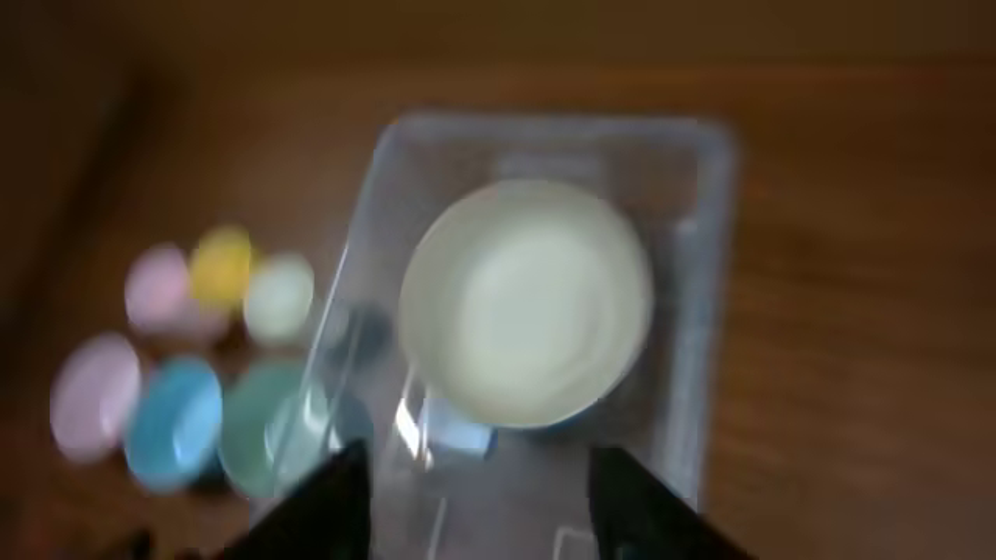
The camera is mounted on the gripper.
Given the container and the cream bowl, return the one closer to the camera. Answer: The container.
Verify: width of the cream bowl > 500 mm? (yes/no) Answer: No.
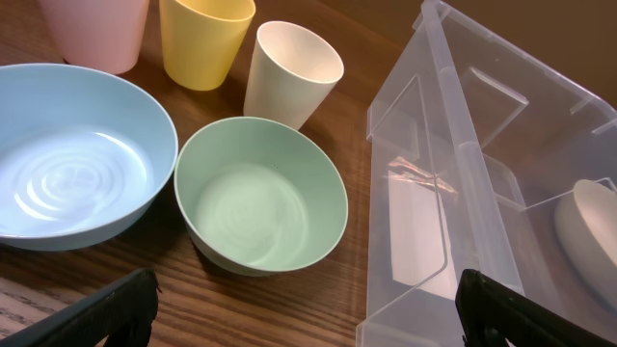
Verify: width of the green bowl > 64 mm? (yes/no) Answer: Yes.
